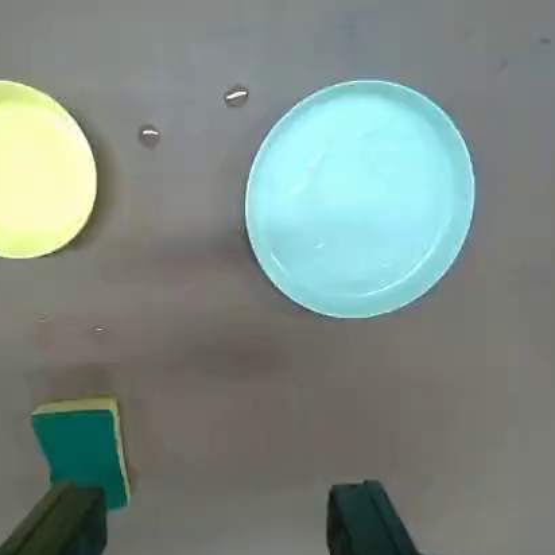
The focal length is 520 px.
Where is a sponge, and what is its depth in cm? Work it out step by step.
Position in the image: (82, 447)
Edge pixels: (48, 462), (122, 451)
Size in pixels = √((122 - 48)² + (462 - 451)²) = 75 px
Physical size ≈ 6.5 cm
Distance = focal length · physical size / size in pixels = 520 · 6.5 / 75 = 45.1 cm
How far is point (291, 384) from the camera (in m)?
0.476
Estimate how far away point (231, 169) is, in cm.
41.3
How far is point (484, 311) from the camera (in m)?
0.467
